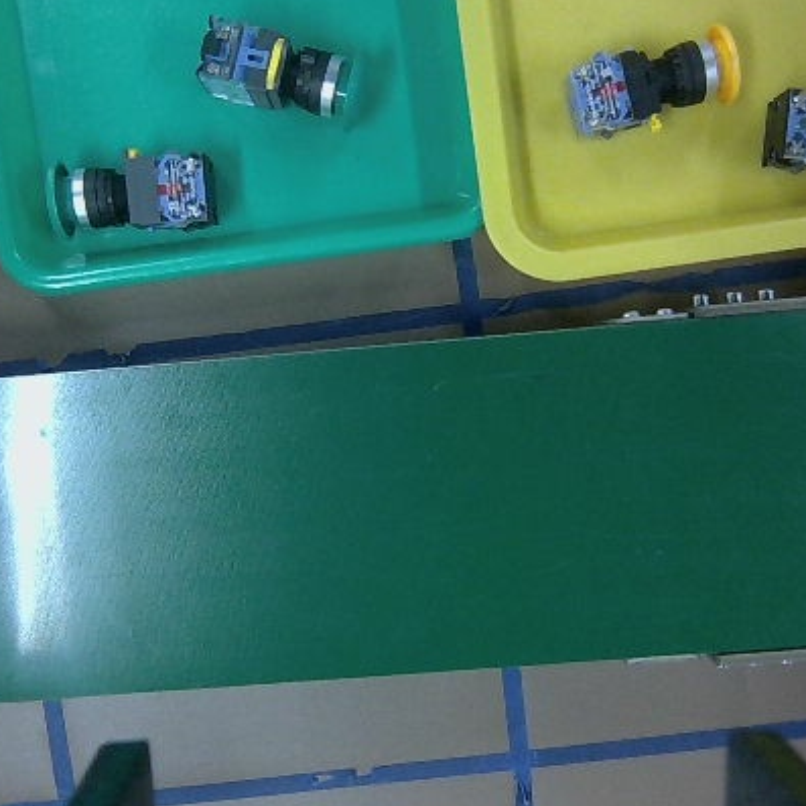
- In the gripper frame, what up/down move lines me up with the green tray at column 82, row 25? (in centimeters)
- The gripper should go 22.0 cm up.
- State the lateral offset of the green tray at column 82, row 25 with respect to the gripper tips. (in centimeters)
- Something like 15.6 cm left.
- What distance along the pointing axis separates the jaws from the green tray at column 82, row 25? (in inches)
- About 13.6 in, forward only.
